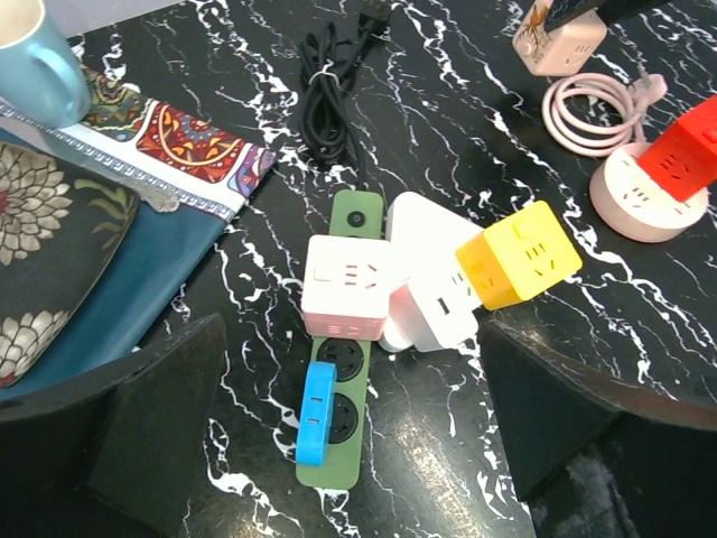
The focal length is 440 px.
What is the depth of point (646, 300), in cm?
40.4
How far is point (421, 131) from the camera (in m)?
0.470
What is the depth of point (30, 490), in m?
0.060
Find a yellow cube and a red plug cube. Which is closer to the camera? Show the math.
Yellow cube: at (523, 254), depth ~ 31.5 cm
Red plug cube: at (680, 161), depth ~ 39.2 cm
Comparison: 31.5 < 39.2
Closer: yellow cube
